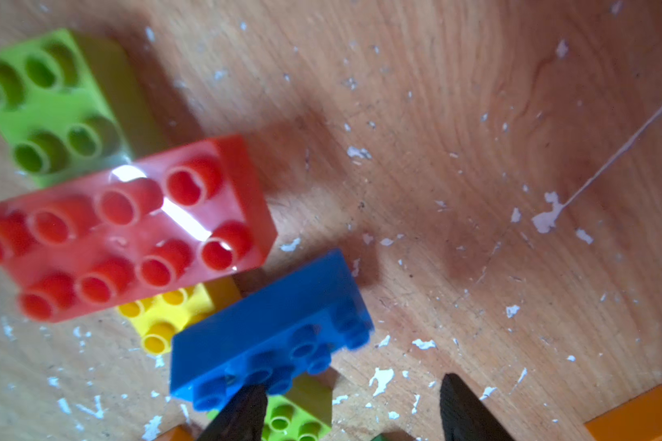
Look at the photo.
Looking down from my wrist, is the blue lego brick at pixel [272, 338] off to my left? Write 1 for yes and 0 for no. 1
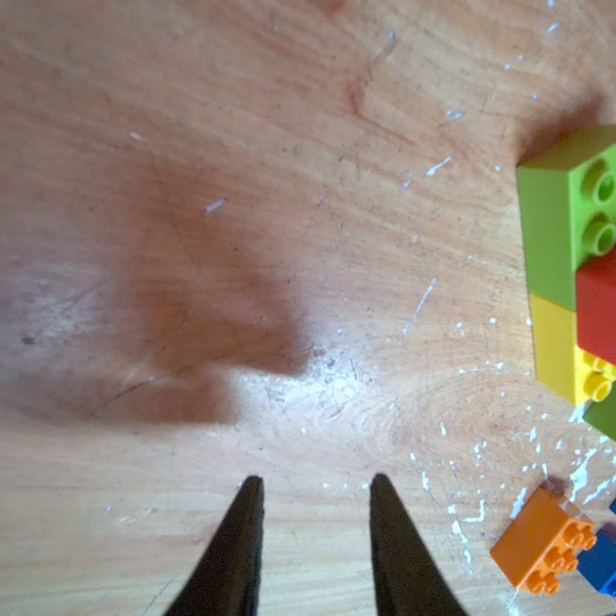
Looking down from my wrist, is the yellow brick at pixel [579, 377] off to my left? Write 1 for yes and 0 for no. 0
